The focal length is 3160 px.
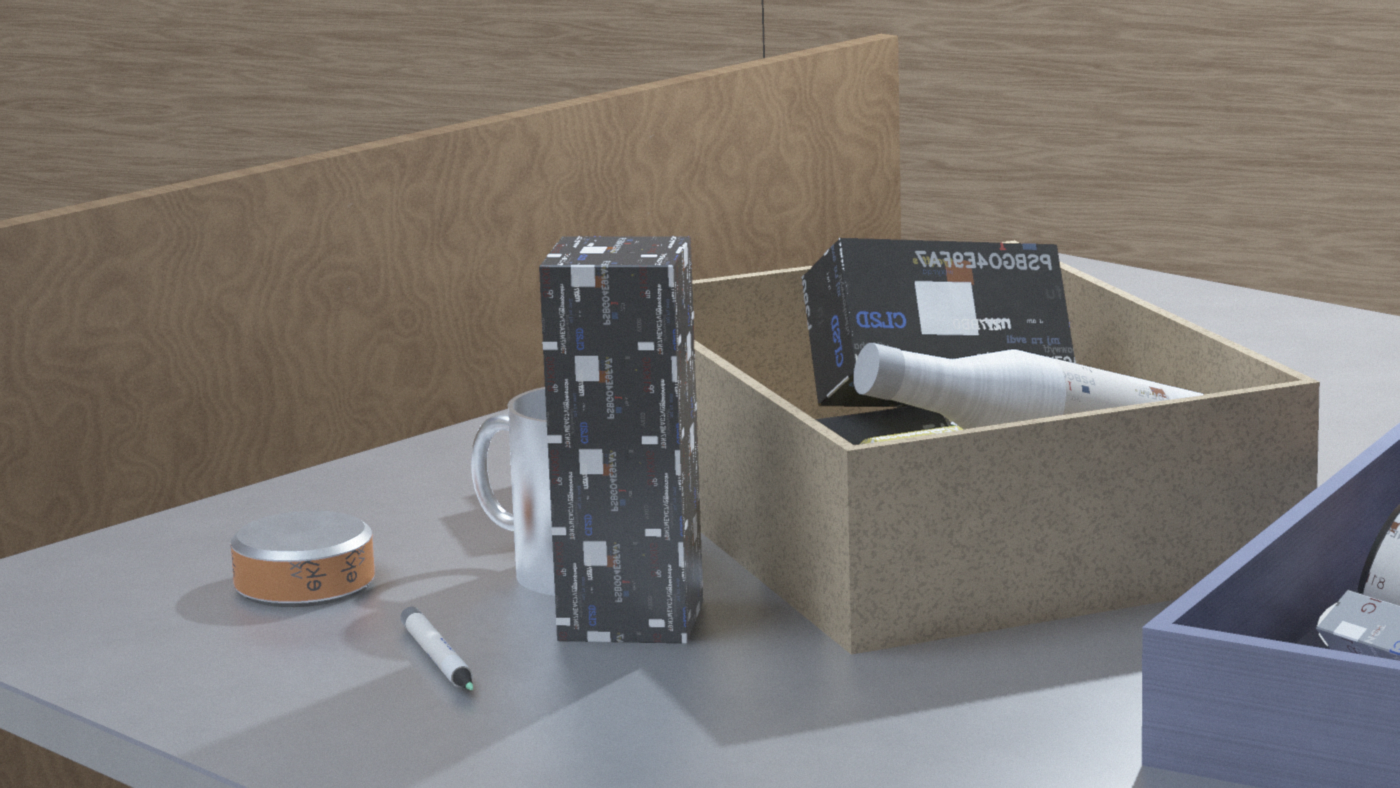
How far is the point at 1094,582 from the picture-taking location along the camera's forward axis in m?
1.820

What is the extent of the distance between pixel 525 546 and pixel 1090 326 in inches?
17.22

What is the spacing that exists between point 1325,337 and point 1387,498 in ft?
1.717

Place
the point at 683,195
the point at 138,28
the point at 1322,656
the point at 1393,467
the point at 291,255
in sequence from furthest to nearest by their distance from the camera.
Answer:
the point at 138,28 > the point at 683,195 > the point at 291,255 > the point at 1393,467 > the point at 1322,656

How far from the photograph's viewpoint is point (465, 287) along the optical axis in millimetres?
2449

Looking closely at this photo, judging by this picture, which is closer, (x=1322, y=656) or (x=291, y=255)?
(x=1322, y=656)

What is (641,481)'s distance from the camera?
1775 mm

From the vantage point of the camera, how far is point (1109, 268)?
260.7 cm

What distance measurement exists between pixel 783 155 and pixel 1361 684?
1219 millimetres

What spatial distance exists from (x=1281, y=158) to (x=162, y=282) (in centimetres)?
247.0

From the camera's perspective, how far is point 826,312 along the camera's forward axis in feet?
6.509

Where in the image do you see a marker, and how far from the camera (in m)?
(437, 648), 1.773 m

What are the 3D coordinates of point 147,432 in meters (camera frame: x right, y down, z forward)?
(-0.395, 0.028, 2.258)

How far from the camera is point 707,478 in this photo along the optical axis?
6.443 ft

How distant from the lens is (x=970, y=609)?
5.889ft

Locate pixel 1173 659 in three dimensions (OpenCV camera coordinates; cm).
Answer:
(23.8, 13.3, 158.5)

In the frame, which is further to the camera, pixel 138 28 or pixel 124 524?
pixel 138 28

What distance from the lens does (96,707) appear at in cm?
173.5
